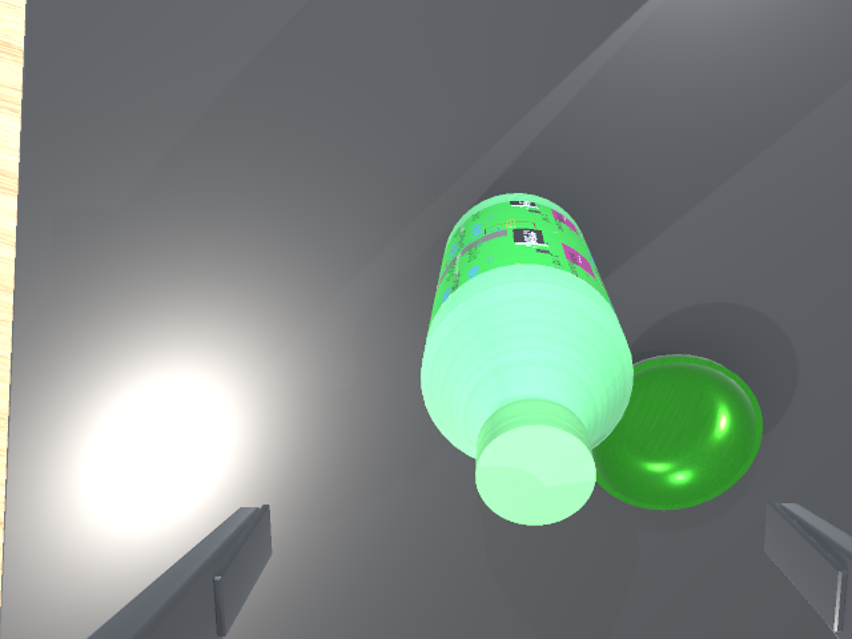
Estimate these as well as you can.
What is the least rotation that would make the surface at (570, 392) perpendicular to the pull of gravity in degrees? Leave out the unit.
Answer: 58
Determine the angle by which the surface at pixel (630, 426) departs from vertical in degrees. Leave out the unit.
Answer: 90
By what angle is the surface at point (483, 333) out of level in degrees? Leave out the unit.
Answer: 58
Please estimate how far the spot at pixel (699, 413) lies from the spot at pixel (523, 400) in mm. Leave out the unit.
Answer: 199
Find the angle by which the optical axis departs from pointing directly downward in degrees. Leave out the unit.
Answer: 24
